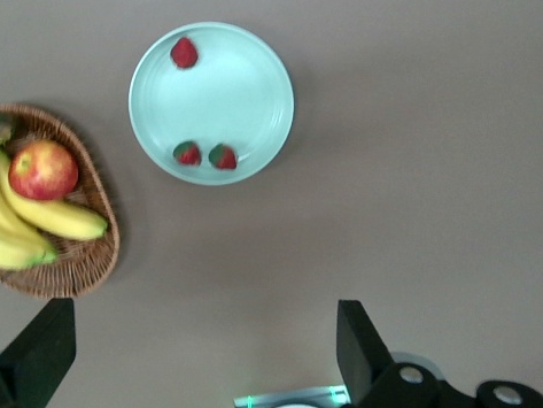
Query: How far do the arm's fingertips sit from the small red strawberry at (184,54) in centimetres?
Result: 38.9 centimeters
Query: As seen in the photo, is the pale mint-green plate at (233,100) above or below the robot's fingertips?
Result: Above
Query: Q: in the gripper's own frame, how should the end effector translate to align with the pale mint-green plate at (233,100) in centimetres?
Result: Right by 0.7 centimeters, up by 7.7 centimeters
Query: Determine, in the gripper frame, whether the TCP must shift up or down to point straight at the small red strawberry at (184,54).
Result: Up
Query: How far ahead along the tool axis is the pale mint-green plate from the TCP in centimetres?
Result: 39.8 centimeters
